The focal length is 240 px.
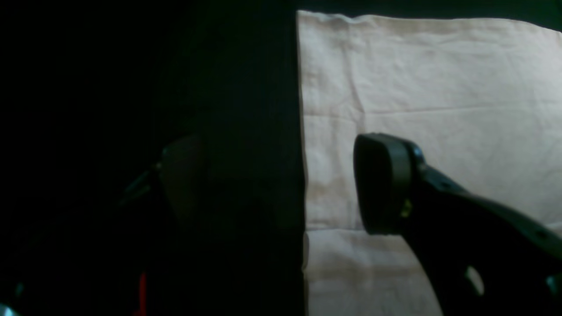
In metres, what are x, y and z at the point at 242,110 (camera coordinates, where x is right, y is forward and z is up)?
(-0.046, 0.256, 0.053)

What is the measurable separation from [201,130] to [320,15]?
0.610 feet

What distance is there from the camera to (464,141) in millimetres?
258

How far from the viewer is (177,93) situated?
0.257 metres

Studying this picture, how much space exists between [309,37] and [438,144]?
0.604ft

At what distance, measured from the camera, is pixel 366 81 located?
263 mm

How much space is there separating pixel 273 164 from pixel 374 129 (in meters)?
0.115

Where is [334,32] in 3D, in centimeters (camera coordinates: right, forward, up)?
(5.5, 26.8, 14.4)

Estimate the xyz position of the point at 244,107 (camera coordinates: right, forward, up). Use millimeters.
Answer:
(-44, 257, 57)

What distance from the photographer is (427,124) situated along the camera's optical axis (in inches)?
10.19

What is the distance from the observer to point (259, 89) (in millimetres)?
259

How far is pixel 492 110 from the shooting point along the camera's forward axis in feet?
0.860

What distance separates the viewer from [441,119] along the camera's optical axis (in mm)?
260

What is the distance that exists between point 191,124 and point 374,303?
264mm

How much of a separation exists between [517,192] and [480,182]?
4.3cm

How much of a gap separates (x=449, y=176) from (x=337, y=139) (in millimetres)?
128

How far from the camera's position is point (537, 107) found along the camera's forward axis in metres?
0.264

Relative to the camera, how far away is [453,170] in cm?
25.6
